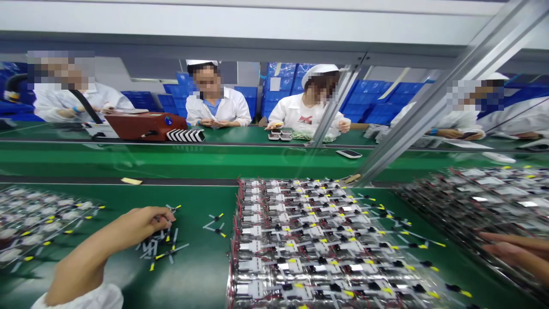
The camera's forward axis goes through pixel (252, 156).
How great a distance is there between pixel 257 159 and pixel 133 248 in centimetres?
109.2

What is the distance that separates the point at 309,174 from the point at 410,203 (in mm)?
561

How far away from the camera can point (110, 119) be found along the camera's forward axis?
651mm

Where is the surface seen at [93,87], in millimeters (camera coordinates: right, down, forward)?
(-991, -573, 844)

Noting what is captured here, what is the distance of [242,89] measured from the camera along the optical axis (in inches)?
121.35

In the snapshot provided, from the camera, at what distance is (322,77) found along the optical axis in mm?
715

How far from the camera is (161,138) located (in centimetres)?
71.8

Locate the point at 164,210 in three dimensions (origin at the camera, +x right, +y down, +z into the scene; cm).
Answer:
(-18.6, 15.4, 28.9)

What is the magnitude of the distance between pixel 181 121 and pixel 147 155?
38.5cm

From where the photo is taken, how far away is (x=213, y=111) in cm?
109.4

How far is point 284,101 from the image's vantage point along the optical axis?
987mm

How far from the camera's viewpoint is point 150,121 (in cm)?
64.3

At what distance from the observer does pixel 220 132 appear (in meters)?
1.041

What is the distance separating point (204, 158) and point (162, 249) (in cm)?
95.4

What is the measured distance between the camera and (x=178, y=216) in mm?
343

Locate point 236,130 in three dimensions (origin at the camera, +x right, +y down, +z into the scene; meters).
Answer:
(-0.141, -0.326, 1.266)

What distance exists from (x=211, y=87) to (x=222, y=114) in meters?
0.262

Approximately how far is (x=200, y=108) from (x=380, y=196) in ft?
4.131
